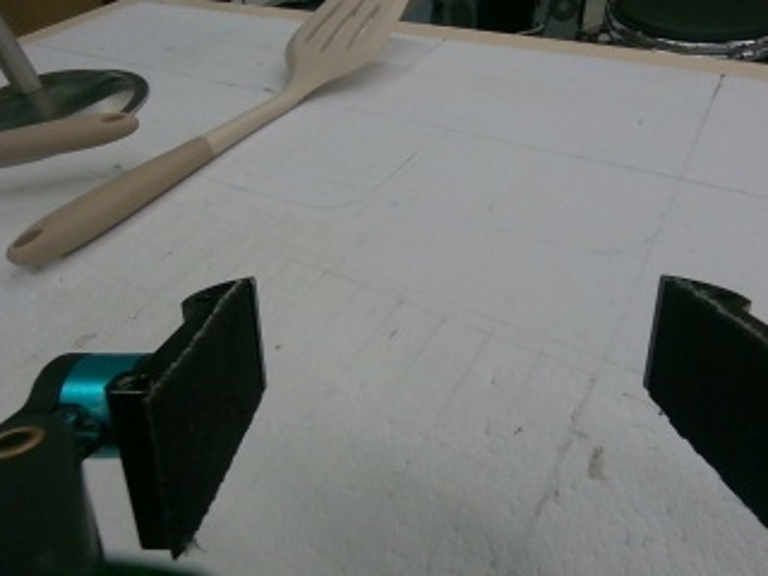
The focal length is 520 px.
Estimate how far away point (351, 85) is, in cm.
36.5
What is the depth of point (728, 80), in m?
0.320
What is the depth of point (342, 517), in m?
0.153
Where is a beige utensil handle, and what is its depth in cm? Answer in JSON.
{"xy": [32, 142], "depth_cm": 27.2}
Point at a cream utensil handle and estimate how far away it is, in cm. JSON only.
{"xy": [87, 217], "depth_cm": 25.3}
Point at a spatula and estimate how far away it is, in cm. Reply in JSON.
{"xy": [342, 34], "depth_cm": 36.3}
